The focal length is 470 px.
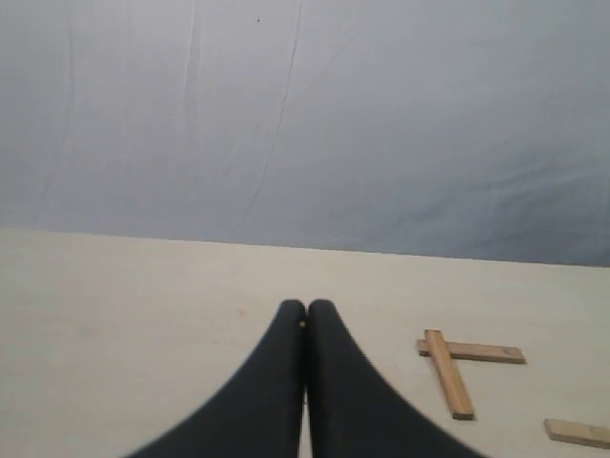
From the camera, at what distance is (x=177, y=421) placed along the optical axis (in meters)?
0.39

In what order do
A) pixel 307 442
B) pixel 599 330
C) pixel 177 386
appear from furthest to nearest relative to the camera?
pixel 599 330 → pixel 177 386 → pixel 307 442

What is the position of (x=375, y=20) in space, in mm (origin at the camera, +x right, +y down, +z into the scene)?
(114, -297, 749)

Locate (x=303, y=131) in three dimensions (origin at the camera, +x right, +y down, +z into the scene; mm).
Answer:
(1, -130, 793)

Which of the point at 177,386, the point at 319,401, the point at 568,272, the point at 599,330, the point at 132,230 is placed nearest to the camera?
the point at 319,401

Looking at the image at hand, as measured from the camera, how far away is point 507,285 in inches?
25.74

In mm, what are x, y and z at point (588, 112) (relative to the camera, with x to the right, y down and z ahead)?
(487, -163, 810)

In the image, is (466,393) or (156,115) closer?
(466,393)

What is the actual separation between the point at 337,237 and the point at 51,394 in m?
0.53

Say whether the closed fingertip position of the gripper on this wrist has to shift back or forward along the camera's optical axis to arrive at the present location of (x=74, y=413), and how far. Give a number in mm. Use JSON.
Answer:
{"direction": "forward", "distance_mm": 267}

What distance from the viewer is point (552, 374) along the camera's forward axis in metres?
0.48

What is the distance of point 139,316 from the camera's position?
1.689ft

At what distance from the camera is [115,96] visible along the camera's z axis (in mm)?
763

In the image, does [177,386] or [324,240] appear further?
[324,240]

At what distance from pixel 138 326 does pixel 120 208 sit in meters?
0.35

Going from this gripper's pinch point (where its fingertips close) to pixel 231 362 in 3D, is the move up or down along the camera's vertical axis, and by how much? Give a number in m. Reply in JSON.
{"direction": "down", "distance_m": 0.118}

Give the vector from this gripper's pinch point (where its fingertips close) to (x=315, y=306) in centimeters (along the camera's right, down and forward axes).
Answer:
(0.1, -0.8, -0.7)

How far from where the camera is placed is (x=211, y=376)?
17.22 inches

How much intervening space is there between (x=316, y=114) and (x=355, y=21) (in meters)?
0.16

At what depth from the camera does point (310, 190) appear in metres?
0.82

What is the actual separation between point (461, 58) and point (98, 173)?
2.047 ft

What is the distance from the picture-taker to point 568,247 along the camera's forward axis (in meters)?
0.89

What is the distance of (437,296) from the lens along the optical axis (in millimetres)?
607

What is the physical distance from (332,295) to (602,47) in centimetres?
61.7

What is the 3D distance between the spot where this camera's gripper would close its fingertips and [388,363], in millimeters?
387

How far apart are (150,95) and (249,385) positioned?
76.0 centimetres

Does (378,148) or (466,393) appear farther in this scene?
(378,148)
